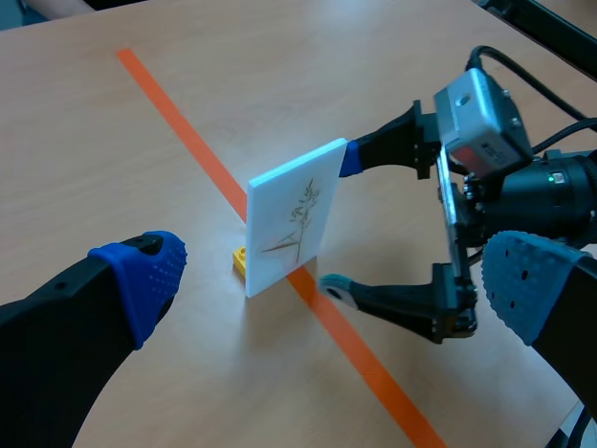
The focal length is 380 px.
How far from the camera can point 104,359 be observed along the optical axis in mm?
83

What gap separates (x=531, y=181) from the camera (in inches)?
8.19

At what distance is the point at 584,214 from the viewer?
201 mm

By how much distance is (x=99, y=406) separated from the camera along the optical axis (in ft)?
0.872

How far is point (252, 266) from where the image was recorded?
0.280m

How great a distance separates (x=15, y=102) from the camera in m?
0.401

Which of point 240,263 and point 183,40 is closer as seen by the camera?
point 240,263

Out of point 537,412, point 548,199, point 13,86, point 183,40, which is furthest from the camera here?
point 183,40

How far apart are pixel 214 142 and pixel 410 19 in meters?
0.380

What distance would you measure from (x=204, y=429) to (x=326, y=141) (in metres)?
0.303

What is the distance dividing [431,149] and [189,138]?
0.252 m

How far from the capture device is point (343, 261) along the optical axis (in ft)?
1.137

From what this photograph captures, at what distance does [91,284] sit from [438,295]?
0.555 ft

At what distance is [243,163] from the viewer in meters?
0.393

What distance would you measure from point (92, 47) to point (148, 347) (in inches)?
14.83

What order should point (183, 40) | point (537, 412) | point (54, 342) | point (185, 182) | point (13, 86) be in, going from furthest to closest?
point (183, 40)
point (13, 86)
point (185, 182)
point (537, 412)
point (54, 342)

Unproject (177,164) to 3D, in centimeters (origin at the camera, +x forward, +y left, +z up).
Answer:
(38.3, 12.2, 6.0)

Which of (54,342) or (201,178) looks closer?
(54,342)

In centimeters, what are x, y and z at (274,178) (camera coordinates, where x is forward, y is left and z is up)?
(21.6, 1.4, 2.6)

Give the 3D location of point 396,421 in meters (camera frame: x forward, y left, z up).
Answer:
(0.281, -0.075, -0.150)

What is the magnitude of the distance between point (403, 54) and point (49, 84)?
443 mm

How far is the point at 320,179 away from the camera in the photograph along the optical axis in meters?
0.250
